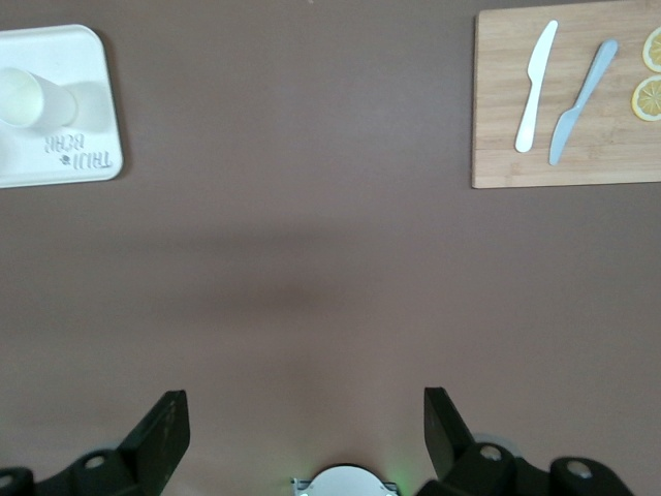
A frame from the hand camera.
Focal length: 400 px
How far apart, point to point, are the tray located at (72, 165) and point (336, 106)? Around 16.6 in.
How far is the tray located at (72, 165) from where the picture was taken? About 24.5 in from the camera.
depth of point (336, 106) Estimated at 23.0 in.
i need the depth for point (306, 133) Somewhere near 23.4 in.
How far does the camera sit from point (109, 81)? 23.4 in from the camera.
Is distance camera to point (42, 234) smaller than 10 in? No
Please tell me the depth of point (564, 92) as seen from the camera. Looks like 21.6 in.
Identify the one closer to the camera: point (102, 432) or point (252, 33). Point (252, 33), I think.
